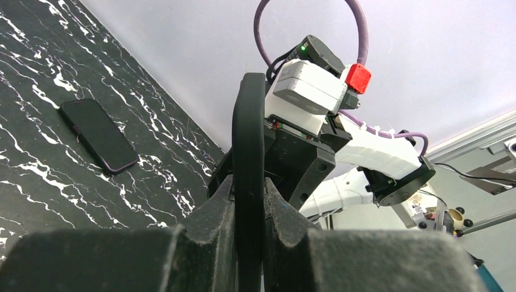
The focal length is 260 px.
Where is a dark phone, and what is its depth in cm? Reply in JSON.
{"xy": [103, 139], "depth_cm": 47.4}
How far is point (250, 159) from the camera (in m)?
0.100
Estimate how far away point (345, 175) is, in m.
0.528
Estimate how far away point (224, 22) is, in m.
0.652
